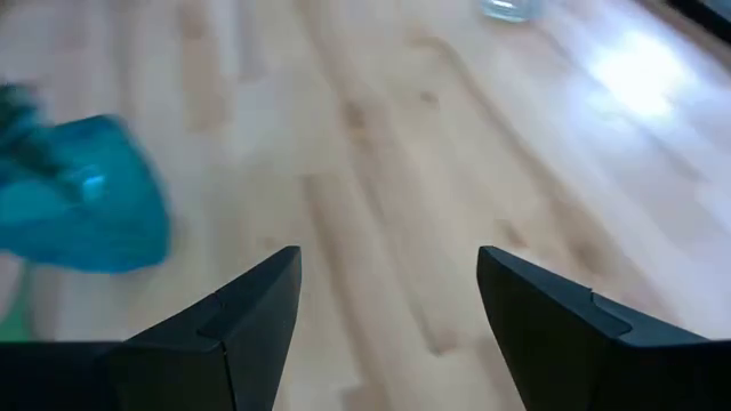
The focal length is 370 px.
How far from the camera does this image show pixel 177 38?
0.398m

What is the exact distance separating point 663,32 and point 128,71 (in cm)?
52.7

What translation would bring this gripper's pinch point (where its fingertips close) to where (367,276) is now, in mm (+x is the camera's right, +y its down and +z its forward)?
(-8, 31, 137)

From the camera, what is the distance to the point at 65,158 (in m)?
0.185

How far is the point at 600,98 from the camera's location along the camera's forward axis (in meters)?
0.315

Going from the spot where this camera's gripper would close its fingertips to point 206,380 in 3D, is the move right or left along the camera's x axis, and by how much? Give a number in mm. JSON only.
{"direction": "left", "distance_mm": 33}

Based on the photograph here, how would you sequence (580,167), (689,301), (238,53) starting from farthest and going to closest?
(238,53) > (580,167) > (689,301)

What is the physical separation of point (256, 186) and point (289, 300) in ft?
0.694

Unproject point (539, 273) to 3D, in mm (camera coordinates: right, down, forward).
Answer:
(42, 17, 87)

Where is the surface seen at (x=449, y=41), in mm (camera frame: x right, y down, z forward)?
(85, -158, 366)

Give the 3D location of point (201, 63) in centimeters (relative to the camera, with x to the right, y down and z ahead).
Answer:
(-16.3, -14.0, 37.3)

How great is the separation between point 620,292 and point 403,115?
20.2 cm

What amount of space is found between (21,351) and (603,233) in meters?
0.293

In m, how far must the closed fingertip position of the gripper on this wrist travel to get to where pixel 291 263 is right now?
0.033

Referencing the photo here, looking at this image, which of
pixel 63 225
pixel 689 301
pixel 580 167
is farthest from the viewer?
pixel 580 167

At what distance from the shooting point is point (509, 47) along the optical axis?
0.356 meters

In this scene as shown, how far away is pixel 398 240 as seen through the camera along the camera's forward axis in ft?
0.850

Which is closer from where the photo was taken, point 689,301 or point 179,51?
point 689,301

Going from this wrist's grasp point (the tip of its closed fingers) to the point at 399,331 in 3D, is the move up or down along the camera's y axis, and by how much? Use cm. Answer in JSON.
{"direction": "down", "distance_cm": 6.1}

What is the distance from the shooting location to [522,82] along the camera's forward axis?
13.02 inches

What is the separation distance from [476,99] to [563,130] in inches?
2.94

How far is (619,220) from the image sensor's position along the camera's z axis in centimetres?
25.6

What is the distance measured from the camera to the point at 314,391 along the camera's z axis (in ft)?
0.698

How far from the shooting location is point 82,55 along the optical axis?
1.287 ft

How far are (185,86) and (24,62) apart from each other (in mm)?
196

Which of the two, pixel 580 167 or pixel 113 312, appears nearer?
pixel 113 312
